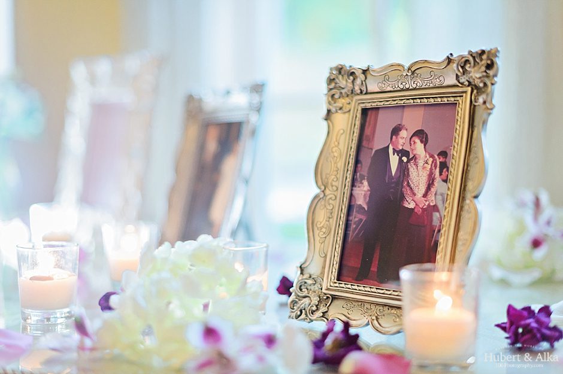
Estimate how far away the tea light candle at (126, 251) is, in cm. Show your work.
Opposite edges: (118, 223), (118, 281)
Physical size ~ 6.5 cm
Size in pixels = 281 - 223 = 58 px
Focal length ~ 780 px
Depth = focal length * physical size / size in pixels = 780 * 6.5 / 58 = 87.4 cm
